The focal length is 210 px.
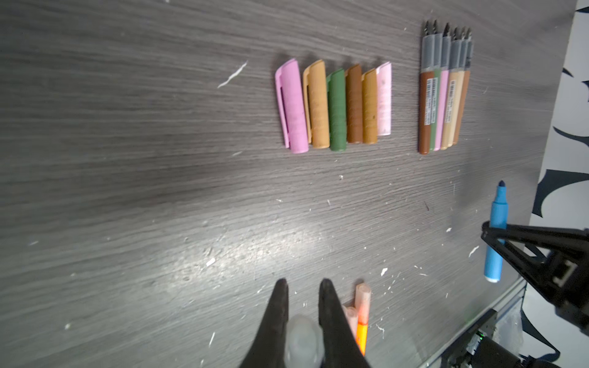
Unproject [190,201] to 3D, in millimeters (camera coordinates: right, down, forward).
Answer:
(-71, 15, 130)

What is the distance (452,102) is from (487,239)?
0.166 metres

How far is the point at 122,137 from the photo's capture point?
0.357 ft

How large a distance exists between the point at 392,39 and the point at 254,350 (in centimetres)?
23.0

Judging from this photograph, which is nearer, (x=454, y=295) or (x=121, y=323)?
(x=121, y=323)

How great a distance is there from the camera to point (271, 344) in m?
0.058

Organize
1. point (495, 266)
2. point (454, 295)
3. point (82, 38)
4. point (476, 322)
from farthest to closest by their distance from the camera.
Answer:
point (476, 322)
point (454, 295)
point (495, 266)
point (82, 38)

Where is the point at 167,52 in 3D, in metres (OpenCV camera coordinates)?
(-0.074, -0.063, 0.112)

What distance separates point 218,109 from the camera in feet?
0.423

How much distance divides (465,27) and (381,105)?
6.75 inches

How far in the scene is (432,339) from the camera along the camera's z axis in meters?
0.335

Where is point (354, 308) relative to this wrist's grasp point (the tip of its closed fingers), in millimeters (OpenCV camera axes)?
(58, 83, 128)

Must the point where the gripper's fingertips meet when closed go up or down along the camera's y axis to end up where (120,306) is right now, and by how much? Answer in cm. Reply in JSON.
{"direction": "down", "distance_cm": 2.1}

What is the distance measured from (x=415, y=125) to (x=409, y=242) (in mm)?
134

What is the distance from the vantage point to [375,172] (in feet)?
0.678

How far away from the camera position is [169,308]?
134 millimetres

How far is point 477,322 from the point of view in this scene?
41.7 centimetres

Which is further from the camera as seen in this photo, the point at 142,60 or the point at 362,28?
the point at 362,28

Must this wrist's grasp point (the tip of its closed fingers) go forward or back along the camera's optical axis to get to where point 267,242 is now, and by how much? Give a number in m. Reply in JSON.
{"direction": "forward", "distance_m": 0.067}

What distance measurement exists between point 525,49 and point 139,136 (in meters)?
0.531

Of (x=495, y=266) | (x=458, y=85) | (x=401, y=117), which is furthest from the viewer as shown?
(x=495, y=266)

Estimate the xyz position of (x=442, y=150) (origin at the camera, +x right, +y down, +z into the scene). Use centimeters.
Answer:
(17.6, -3.0, 25.9)

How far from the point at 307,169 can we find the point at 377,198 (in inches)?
3.64

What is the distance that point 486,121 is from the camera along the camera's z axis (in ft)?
0.999

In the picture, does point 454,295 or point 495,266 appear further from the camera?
point 454,295

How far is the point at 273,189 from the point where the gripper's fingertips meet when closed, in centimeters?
7.7

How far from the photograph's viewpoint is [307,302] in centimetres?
7.7
